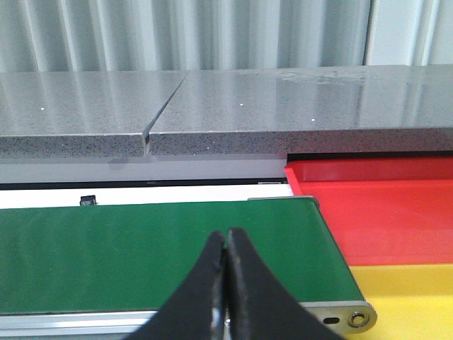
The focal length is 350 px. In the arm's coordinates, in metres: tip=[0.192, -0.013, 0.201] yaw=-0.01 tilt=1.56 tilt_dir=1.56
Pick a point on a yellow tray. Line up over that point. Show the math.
Yellow tray: at (411, 297)
Going straight down, the gripper lands: below the picture
Offset right in the picture ~ 0.171 m
Offset up in the picture ~ 0.174 m
Picture right, in the arm's axes = (cos(yaw), sin(yaw)) = (cos(-0.01), sin(-0.01)) = (1.000, -0.010)
Picture up, in the arm's axes = (-sin(yaw), cos(yaw)) = (0.010, 1.000)
Move = offset right * picture right + offset up * picture up = 0.171 * (1.000, -0.010) + 0.174 * (0.010, 1.000) = (0.173, 0.172) m
New position = tip + move = (0.192, -0.013) + (0.173, 0.172) = (0.365, 0.159) m
Distance to move = sqrt(0.173**2 + 0.172**2) = 0.244 m
Lined up before the move (within 0.02 m)? 0.244 >= 0.02, so no
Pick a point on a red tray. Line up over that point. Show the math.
Red tray: at (387, 207)
Going straight down, the gripper lands: below the picture
Offset right in the picture ~ 0.220 m
Offset up in the picture ~ 0.342 m
Picture right, in the arm's axes = (cos(yaw), sin(yaw)) = (cos(-0.01), sin(-0.01)) = (1.000, -0.010)
Picture up, in the arm's axes = (-sin(yaw), cos(yaw)) = (0.010, 1.000)
Move = offset right * picture right + offset up * picture up = 0.220 * (1.000, -0.010) + 0.342 * (0.010, 1.000) = (0.223, 0.340) m
New position = tip + move = (0.192, -0.013) + (0.223, 0.340) = (0.415, 0.327) m
Distance to move = sqrt(0.223**2 + 0.340**2) = 0.407 m
Lined up before the move (within 0.02 m)? 0.407 >= 0.02, so no
